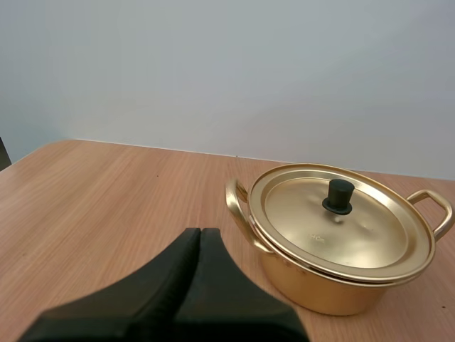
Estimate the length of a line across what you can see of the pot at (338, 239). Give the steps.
Real span ≈ 15.8 cm
Edges: (232, 216), (428, 264)
Span in pixels = sqrt((428 - 232)^2 + (264 - 216)^2) = 202 px
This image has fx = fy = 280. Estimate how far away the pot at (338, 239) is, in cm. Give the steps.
Depth = focal length * real span / span in pixels = 280 * 15.8 / 202 = 21.9 cm
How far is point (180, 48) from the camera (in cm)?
41.4
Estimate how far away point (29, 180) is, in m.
0.386
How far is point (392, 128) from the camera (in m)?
0.457
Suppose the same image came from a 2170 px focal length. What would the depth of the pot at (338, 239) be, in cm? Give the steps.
Depth = focal length * real span / span in pixels = 2170 * 15.8 / 202 = 169.7 cm
